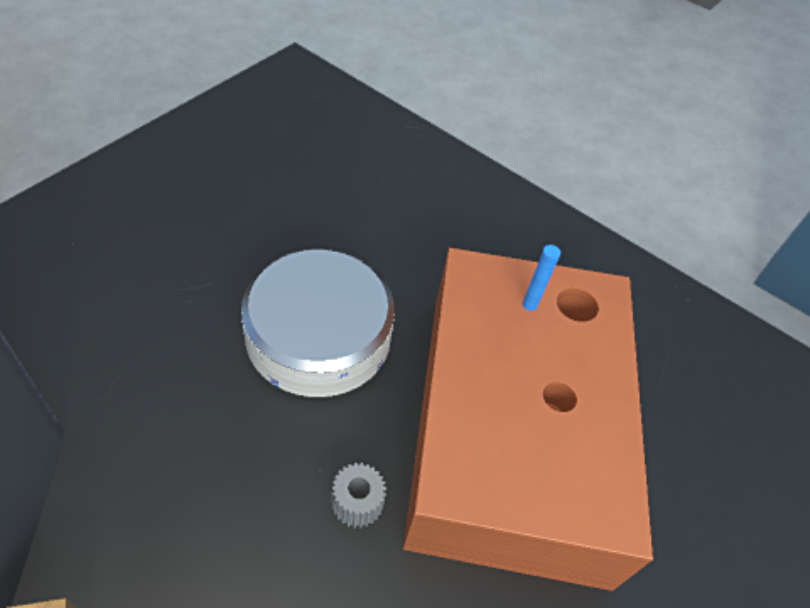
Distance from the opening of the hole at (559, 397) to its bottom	2.1 cm
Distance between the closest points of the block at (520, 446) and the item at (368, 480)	1.3 cm
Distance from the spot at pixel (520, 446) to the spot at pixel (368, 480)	7.5 cm
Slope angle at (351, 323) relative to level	0 degrees
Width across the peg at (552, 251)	0.8 cm
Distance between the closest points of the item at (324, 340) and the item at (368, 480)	4.7 cm
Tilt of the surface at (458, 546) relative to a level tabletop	90 degrees
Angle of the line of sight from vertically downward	38 degrees
